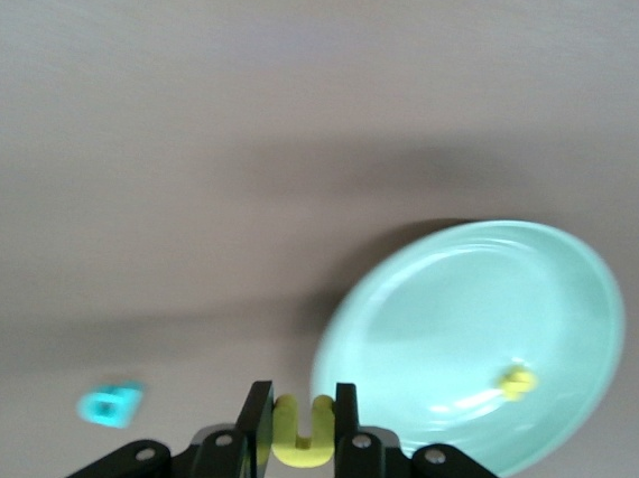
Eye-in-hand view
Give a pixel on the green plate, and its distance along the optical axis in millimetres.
(478, 329), 279 mm
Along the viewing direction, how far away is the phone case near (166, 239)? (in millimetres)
I can't see the phone case here.
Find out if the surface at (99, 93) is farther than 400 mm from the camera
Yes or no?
No.
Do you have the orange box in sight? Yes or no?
No.
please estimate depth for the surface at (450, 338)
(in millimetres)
278 mm.
